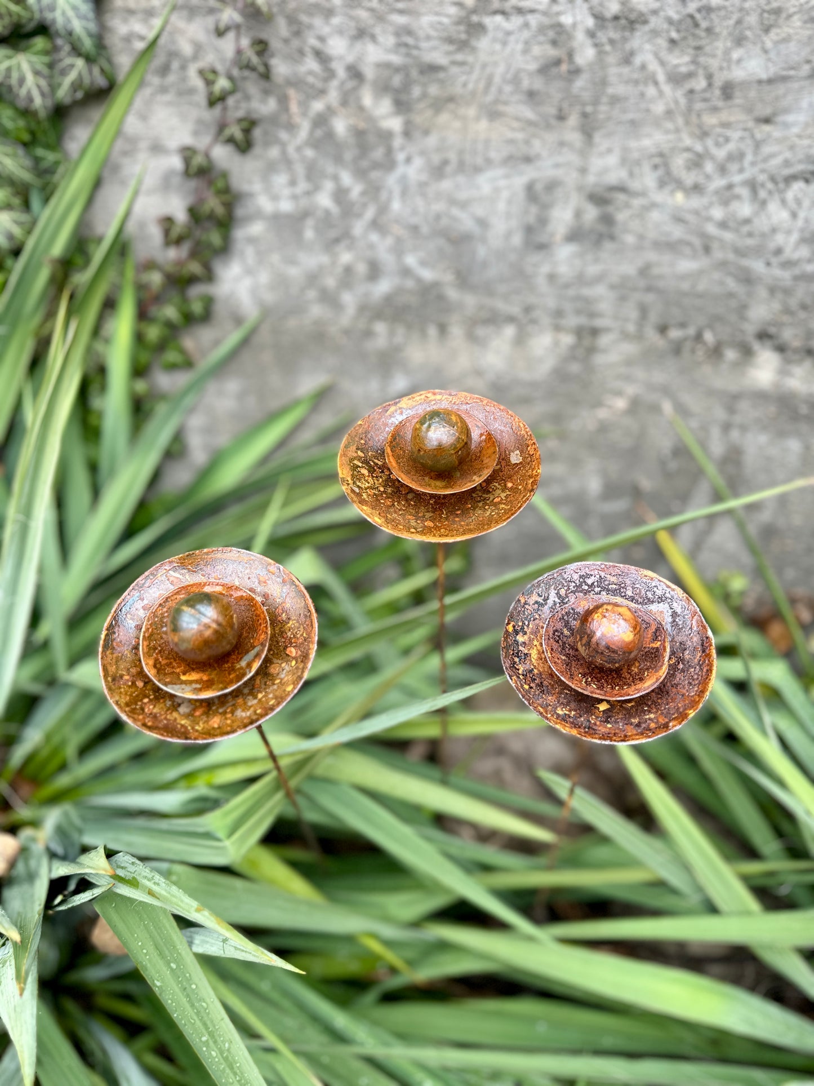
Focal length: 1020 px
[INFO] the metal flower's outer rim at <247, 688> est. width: 97 millimeters
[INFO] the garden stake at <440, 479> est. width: 88 millimeters
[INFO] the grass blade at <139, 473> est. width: 22 millimeters
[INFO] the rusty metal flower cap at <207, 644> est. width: 94 millimeters
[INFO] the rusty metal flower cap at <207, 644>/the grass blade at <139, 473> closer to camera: the rusty metal flower cap
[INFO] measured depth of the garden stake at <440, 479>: 445 millimeters
